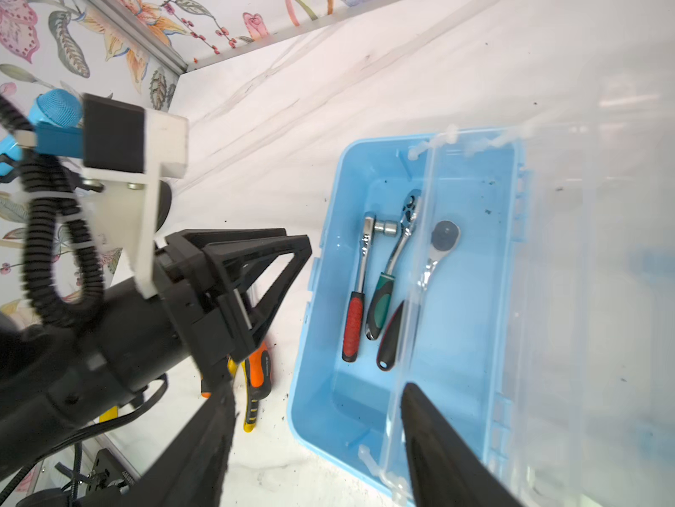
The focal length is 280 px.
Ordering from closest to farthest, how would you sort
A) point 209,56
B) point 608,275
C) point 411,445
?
1. point 411,445
2. point 608,275
3. point 209,56

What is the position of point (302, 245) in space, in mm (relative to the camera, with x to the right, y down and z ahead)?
(-27, -6, 205)

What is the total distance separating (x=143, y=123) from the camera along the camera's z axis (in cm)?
12.8

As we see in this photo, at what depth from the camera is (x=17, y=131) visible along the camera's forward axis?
0.369 ft

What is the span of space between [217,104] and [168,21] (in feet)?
0.72

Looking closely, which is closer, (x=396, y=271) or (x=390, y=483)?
(x=390, y=483)

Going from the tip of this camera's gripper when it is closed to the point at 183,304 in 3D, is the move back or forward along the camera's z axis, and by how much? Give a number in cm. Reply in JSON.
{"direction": "forward", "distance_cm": 3.8}

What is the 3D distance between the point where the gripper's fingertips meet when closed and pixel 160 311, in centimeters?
10.4

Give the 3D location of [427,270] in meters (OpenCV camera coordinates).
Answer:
(0.089, 0.015, 0.294)

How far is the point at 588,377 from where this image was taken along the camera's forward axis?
0.768 ft

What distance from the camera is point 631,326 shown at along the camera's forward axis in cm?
23.0

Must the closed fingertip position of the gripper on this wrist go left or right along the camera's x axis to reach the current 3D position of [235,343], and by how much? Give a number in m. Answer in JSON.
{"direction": "left", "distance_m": 0.051}

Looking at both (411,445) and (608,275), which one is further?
(608,275)

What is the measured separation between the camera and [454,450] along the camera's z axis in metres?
0.07

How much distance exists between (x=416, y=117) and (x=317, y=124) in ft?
0.47

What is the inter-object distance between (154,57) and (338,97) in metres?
0.54

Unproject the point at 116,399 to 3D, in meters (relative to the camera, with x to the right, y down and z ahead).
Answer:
(-0.114, 0.070, 0.140)

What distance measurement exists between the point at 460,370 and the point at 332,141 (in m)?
0.30

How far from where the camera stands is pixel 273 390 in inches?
13.74

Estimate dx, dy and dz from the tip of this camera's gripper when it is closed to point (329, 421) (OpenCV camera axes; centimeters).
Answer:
(-0.1, 10.4, 18.3)

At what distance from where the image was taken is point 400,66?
1.204 ft

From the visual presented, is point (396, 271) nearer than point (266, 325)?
No

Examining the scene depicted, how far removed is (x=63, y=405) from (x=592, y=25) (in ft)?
1.58

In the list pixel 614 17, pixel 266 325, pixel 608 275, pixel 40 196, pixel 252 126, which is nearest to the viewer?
pixel 40 196

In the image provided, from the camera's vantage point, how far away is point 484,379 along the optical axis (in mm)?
260

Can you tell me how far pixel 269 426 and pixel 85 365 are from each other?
0.26m

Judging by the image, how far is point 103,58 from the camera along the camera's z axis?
54.5 centimetres
